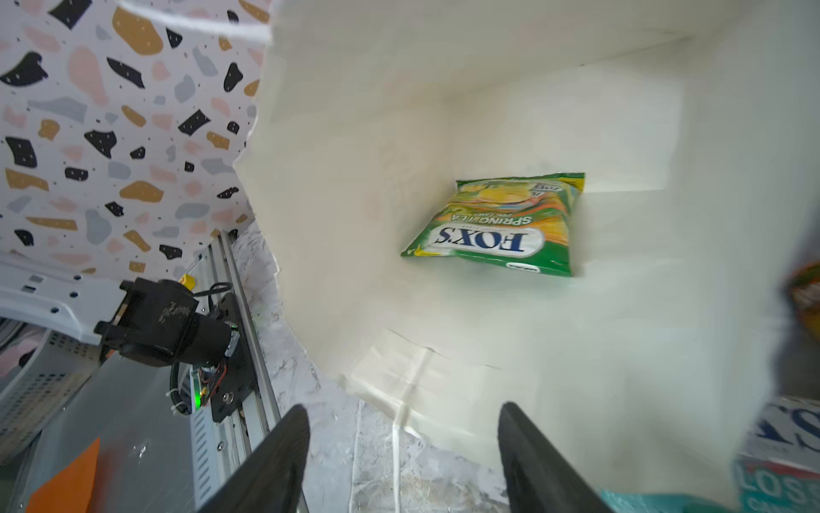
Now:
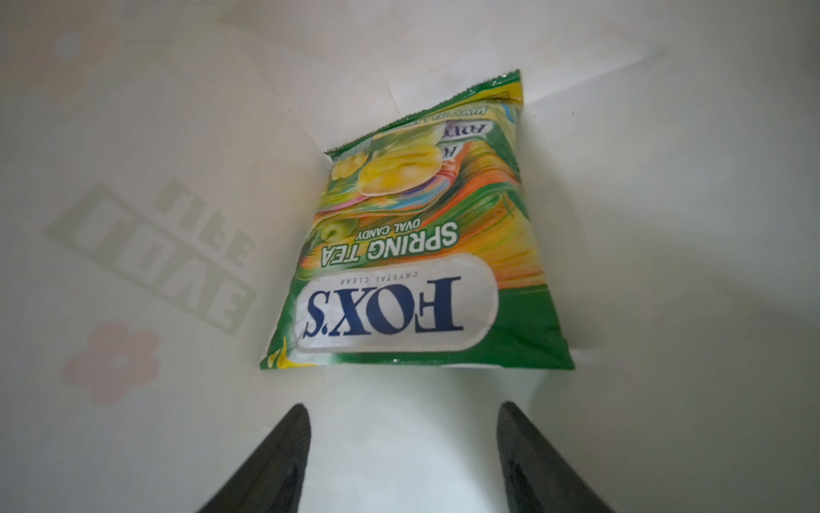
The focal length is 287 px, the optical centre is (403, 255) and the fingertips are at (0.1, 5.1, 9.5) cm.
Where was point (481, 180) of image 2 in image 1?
[549, 206]
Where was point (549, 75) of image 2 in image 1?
[602, 182]
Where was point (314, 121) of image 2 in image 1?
[461, 161]
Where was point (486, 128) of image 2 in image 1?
[558, 189]
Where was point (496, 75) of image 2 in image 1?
[571, 172]
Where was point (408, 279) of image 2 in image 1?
[500, 231]
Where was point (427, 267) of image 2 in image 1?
[511, 229]
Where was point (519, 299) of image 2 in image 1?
[553, 246]
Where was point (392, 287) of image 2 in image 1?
[491, 232]
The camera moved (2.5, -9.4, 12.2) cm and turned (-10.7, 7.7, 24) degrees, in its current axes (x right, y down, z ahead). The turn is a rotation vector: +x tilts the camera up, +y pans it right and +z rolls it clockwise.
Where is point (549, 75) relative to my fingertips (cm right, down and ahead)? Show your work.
In image 1: (602, 182)
Lens distortion: small, but non-square pixels can throw off triangulation
Estimated depth ≈ 15.9 cm
Right of the camera ≈ 8.1 cm
Down from the camera ≈ -9.3 cm
Offset = (right, down, depth) - fingertips = (8.1, -9.3, 15.9) - (0.1, 5.1, 9.5) = (8.0, -14.4, 6.4) cm
Would closing now pinch that exact spot? no
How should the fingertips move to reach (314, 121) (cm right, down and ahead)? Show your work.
In image 1: (461, 161)
Lens distortion: small, but non-square pixels can throw off triangulation
Estimated depth ≈ 20.4 cm
Right of the camera ≈ -6.3 cm
Down from the camera ≈ -8.9 cm
Offset = (right, down, depth) - fingertips = (-6.3, -8.9, 20.4) - (0.1, 5.1, 9.5) = (-6.4, -14.0, 10.9) cm
Would closing now pinch that exact spot? no
